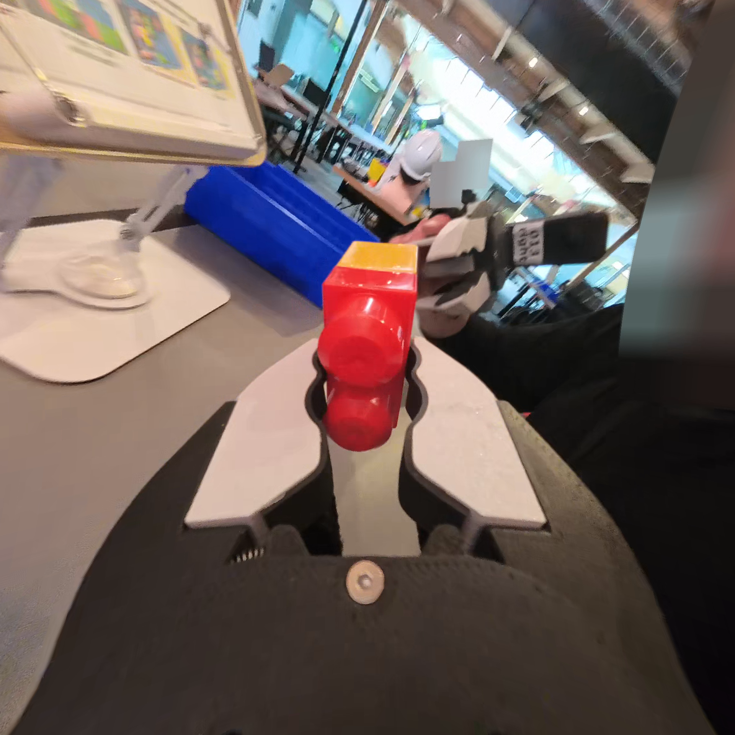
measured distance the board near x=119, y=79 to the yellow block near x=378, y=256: 21.9 cm
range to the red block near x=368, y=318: 9.0 cm
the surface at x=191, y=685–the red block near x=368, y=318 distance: 7.8 cm
